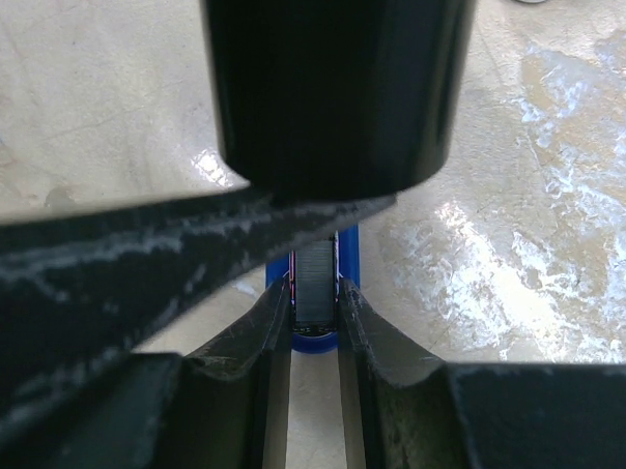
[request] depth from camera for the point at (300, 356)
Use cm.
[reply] Estimated at 16.5 centimeters.
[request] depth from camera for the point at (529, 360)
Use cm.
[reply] Estimated at 14.8 centimeters.
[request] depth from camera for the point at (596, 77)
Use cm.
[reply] Estimated at 14.7 centimeters.
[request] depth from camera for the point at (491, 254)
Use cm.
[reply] Estimated at 15.2 centimeters.
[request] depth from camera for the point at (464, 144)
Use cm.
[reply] Estimated at 15.6 centimeters.
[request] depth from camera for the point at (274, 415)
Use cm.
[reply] Estimated at 6.8 centimeters.
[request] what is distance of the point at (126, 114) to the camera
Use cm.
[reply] 18.7 centimeters.
